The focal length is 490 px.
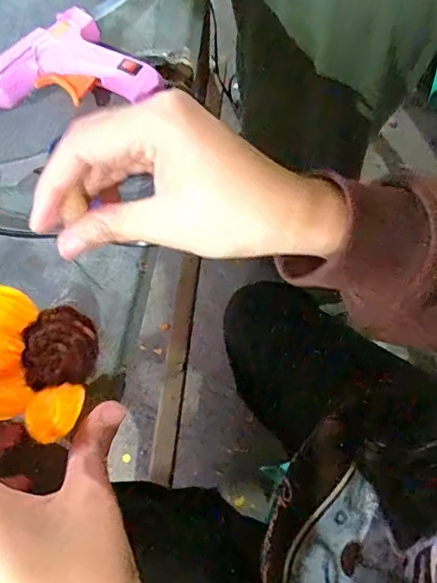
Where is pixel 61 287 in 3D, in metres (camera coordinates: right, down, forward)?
(-0.091, -0.003, 0.288)

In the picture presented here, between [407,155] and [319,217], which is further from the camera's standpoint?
[407,155]

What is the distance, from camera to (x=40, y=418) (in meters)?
0.23

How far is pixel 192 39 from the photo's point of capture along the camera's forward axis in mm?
359

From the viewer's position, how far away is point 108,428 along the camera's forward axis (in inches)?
9.61

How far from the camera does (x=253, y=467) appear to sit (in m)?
0.97

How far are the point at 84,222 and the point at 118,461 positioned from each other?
84.4 cm

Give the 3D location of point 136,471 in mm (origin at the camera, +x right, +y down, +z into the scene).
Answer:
(-160, 349, 981)

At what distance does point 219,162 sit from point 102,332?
0.393 ft

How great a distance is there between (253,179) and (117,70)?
0.527 ft

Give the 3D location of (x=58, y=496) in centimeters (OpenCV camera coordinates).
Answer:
(-6.4, 8.2, 20.4)

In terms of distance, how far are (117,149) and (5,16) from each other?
0.25 m

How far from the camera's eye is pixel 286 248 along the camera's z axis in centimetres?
23.2

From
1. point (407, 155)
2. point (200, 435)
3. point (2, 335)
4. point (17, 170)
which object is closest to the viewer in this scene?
point (2, 335)

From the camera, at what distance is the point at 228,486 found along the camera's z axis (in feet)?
3.12

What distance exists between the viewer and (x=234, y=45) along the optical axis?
1.579ft

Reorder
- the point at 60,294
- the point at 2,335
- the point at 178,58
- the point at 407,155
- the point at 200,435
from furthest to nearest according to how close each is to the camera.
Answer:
the point at 407,155
the point at 200,435
the point at 178,58
the point at 60,294
the point at 2,335

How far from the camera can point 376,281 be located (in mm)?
264

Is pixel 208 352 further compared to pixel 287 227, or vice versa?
pixel 208 352

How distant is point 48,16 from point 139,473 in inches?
32.68

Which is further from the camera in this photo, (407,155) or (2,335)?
(407,155)

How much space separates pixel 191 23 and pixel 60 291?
0.737 ft

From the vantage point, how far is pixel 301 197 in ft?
0.76
